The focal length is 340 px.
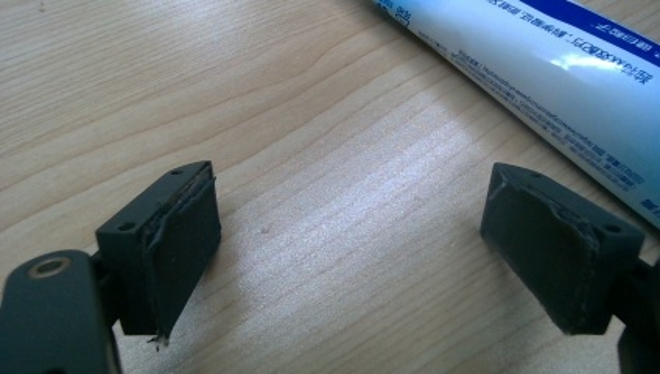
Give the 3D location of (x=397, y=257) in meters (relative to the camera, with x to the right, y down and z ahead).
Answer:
(0.020, 0.021, 0.102)

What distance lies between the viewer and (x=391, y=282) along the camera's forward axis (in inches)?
3.91

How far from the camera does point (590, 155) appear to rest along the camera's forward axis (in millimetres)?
101

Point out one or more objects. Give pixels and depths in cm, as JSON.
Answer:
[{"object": "tube", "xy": [537, 86], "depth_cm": 10.5}]

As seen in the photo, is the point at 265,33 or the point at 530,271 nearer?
the point at 530,271

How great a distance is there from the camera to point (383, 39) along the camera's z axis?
13.9 centimetres

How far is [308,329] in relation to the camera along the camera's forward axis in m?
0.09

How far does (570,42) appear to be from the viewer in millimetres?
99

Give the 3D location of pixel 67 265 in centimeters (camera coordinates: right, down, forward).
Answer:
(-4.7, 1.4, 6.0)

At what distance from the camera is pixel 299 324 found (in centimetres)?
9.4

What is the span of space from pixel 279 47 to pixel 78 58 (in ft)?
0.26

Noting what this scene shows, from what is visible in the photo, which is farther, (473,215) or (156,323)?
(473,215)

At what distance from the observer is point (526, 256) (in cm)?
7.2

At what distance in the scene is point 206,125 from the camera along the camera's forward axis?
120 mm

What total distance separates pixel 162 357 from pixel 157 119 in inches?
3.09

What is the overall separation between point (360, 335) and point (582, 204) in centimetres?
6.2

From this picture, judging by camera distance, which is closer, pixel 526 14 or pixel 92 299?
pixel 92 299

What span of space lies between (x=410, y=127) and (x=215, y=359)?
9.6 centimetres
